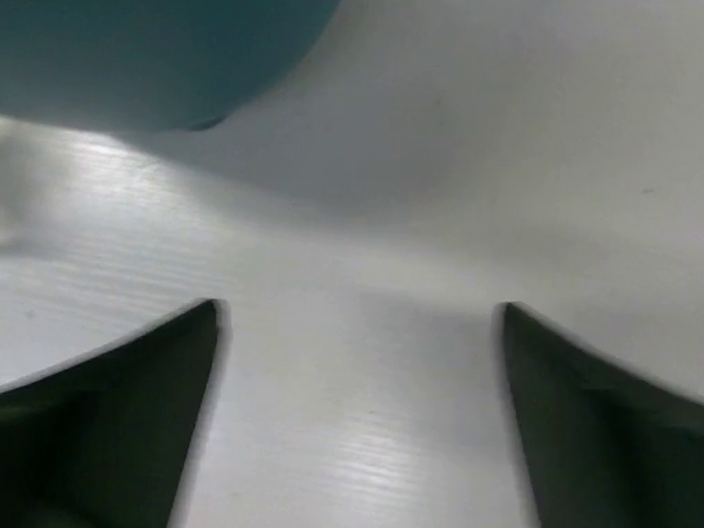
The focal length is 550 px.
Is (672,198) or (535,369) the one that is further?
(672,198)

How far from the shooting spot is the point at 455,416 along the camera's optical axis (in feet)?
0.944

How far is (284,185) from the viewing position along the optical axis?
0.909 feet

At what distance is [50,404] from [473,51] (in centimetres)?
25.4

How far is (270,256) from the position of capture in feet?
0.919

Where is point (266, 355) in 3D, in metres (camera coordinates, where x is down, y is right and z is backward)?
(0.047, -0.044, -0.285)

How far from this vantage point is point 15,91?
15.1cm

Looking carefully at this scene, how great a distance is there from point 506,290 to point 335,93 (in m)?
0.135

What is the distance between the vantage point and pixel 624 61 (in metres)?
0.273

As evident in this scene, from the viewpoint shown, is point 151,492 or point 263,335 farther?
point 263,335

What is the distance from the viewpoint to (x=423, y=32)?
27.1 cm

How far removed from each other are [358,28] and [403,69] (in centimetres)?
3.1

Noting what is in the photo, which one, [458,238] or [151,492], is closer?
[151,492]

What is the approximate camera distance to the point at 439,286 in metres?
0.282

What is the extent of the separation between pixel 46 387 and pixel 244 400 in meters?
0.203

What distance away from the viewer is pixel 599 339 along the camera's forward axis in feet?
0.933

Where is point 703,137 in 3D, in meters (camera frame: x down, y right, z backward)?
(-0.067, 0.188, -0.276)
